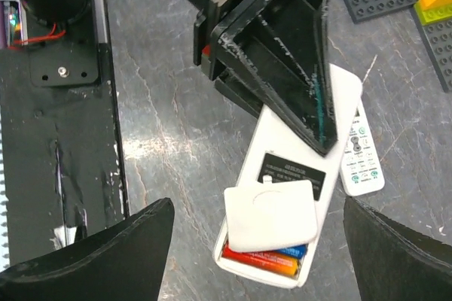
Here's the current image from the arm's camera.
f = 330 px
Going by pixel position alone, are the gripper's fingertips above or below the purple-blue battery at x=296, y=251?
Above.

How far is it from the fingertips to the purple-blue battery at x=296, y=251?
About 1.9 in.

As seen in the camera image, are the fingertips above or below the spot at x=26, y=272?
Above.

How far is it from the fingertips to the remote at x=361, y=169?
About 10.3 in.

